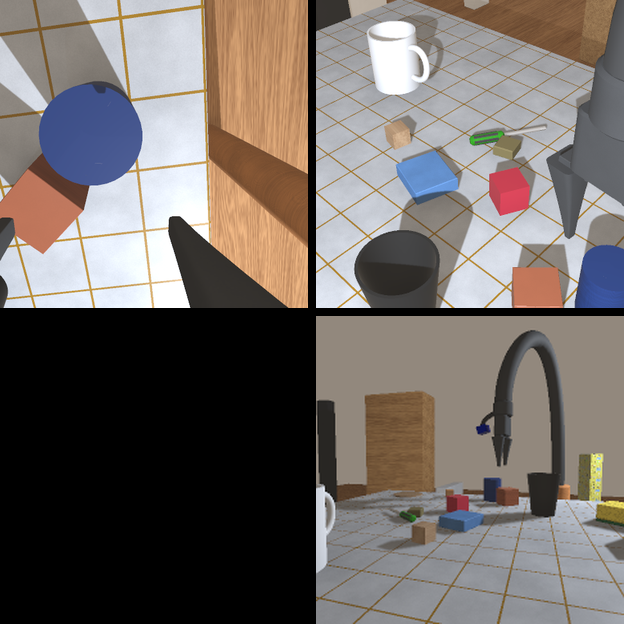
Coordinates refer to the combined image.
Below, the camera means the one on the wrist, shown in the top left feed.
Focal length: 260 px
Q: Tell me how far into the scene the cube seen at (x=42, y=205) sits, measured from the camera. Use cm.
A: 16.1
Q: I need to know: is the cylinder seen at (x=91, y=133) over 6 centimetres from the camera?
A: yep
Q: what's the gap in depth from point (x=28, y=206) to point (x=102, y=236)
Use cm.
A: 6.3
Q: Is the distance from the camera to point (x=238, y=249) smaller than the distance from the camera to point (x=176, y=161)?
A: nope
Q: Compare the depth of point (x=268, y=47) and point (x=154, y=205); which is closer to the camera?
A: point (x=154, y=205)
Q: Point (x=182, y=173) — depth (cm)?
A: 21.5
